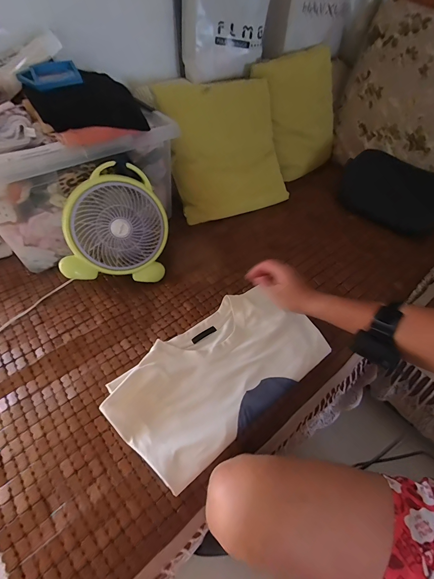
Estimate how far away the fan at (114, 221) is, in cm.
67.6
